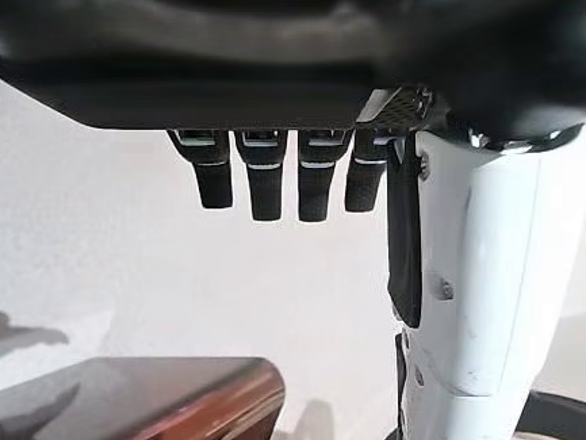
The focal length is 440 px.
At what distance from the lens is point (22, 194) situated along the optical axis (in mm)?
550

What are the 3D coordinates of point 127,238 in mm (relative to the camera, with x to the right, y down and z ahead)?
(-245, 29, 654)

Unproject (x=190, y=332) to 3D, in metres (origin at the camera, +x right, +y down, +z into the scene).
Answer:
(-0.165, 0.180, 0.696)

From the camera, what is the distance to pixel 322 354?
88.5cm

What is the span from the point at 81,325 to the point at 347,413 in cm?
58.4

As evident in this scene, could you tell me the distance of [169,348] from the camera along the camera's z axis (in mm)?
669

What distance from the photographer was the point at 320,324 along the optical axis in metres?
0.889

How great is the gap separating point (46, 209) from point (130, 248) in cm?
12.7

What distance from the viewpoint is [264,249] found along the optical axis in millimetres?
827

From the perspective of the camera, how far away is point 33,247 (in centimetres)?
55.5

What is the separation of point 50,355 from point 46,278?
98 mm

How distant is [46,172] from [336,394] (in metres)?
0.671

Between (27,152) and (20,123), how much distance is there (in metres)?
0.036

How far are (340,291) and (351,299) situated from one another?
41mm

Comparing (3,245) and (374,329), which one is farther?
(374,329)

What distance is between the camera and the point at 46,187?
57.2 cm

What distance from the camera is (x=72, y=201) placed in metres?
0.596

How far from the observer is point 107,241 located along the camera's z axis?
628 mm

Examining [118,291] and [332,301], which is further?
[332,301]

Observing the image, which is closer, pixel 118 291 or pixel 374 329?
pixel 118 291

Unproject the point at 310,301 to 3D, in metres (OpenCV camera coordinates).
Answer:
(0.035, 0.165, 0.881)
